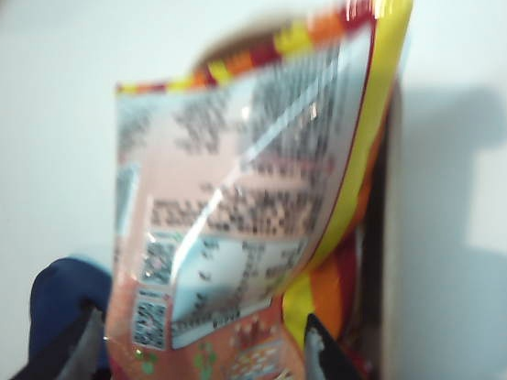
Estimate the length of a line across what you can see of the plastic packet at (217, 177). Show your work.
Actual span ≈ 8.8 cm
Edges: (119, 173), (367, 185)
Span in the image = √((367 − 119)² + (185 − 173)²) = 248 px
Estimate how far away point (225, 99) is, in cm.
13.5
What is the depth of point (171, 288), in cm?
12.1
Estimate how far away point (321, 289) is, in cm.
15.5
